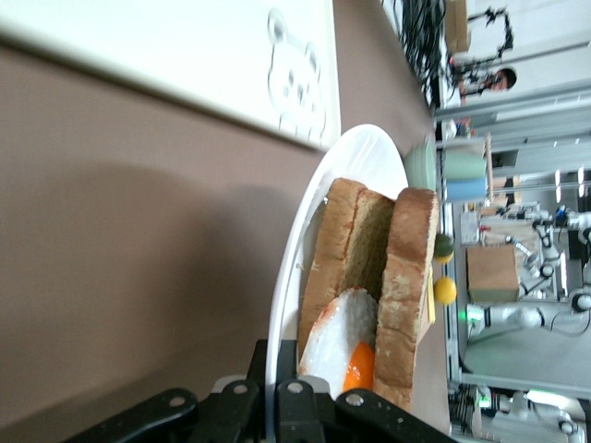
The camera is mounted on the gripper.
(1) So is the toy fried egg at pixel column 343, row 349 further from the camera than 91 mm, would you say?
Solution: yes
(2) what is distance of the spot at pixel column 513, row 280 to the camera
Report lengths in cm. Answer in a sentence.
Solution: Looking through the camera, the spot at pixel column 513, row 280 is about 254.4 cm away.
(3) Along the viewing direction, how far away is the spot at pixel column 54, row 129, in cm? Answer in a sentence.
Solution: Seen from the camera, the spot at pixel column 54, row 129 lies at a depth of 14.5 cm.
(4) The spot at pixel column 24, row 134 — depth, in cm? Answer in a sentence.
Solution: From the lens, the spot at pixel column 24, row 134 is about 13.5 cm away.
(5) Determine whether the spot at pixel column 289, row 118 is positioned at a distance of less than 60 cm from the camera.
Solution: yes
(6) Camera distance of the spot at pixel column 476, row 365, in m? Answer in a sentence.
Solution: The range from the camera to the spot at pixel column 476, row 365 is 1.975 m.
